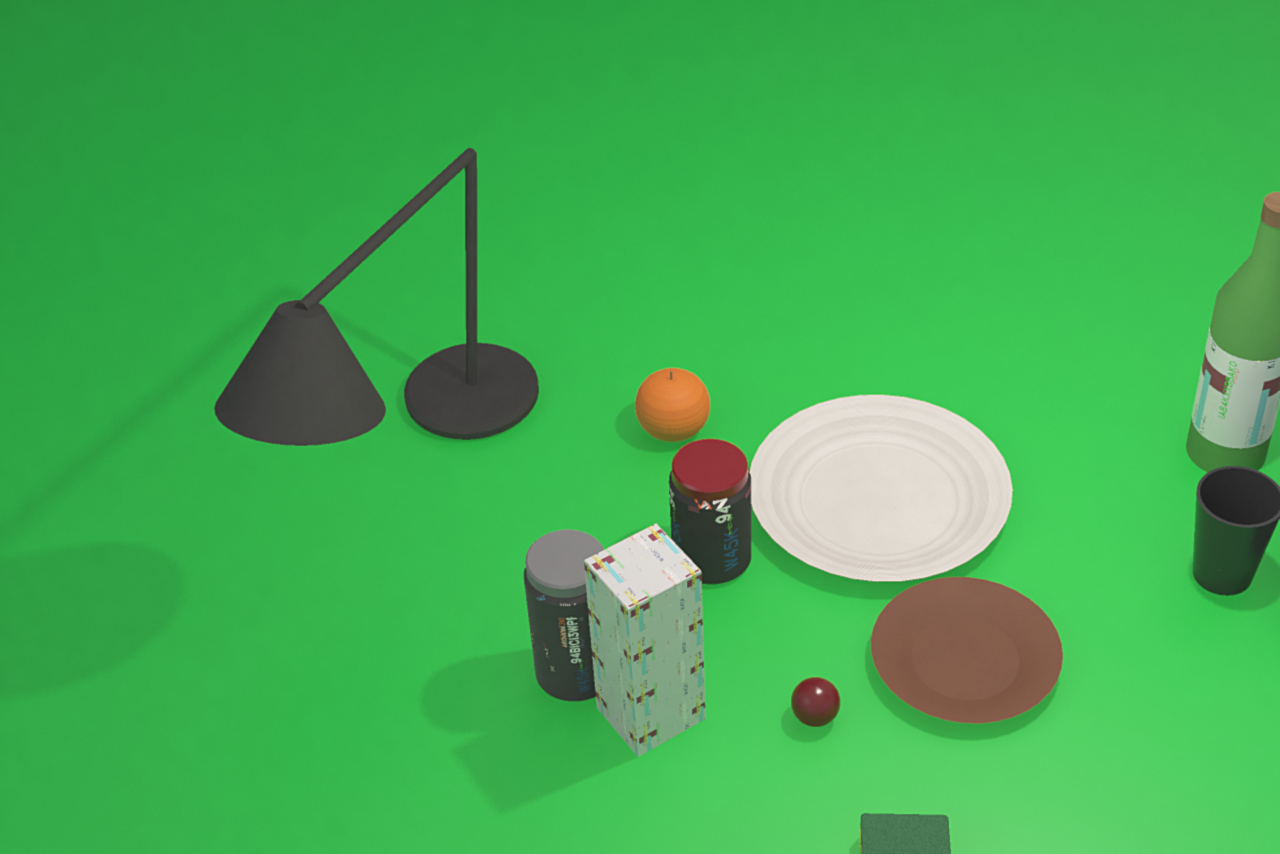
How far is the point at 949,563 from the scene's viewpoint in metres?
1.815

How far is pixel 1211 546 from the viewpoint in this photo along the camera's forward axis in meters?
1.762

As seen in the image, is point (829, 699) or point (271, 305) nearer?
point (829, 699)

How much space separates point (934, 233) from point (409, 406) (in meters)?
0.621

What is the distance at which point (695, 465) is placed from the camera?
5.818ft

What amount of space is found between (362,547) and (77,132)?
81.7 cm

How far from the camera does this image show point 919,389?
201.8cm

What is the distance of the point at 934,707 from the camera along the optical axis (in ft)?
5.596

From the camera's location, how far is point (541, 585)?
5.401 feet

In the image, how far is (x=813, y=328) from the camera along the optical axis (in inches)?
82.38

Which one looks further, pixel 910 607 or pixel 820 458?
pixel 820 458

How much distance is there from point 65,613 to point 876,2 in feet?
4.283

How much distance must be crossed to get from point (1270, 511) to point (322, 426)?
0.837m

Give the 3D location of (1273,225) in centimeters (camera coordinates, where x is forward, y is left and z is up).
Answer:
(173.0, -55.0, 17.5)

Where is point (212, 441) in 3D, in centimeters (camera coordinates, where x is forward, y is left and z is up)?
(200.5, 43.1, -1.5)

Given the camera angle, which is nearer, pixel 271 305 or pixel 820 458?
pixel 820 458

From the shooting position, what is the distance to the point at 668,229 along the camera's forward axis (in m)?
2.225

